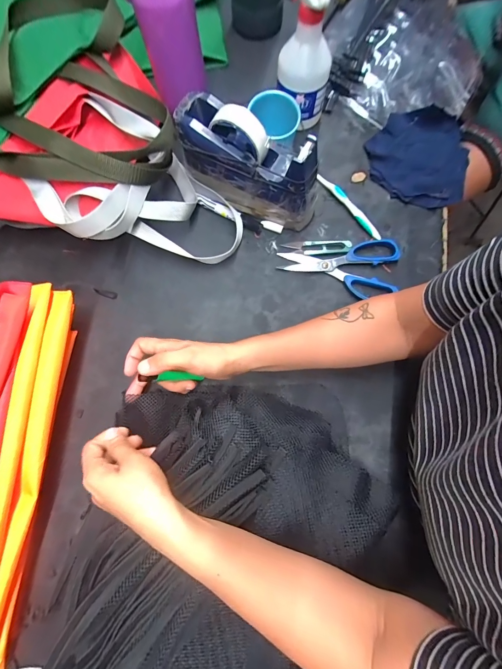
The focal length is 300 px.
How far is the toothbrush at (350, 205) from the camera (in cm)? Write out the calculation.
Edge pixels: (318, 174), (380, 239)
Physical size across the line of sight: about 14.0 cm
Size in the image = sqrt((380 - 318)^2 + (239 - 174)^2) = 90 px
Distance from the camera = focal length * physical size / size in the image = 300 * 14.0 / 90 = 46.7 cm
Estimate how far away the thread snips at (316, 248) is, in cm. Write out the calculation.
Edge pixels: (281, 247), (352, 244)
Physical size across the line of sight: about 10.6 cm
Size in the image = sqrt((352 - 281)^2 + (247 - 244)^2) = 71 px
Distance from the camera = focal length * physical size / size in the image = 300 * 10.6 / 71 = 44.8 cm
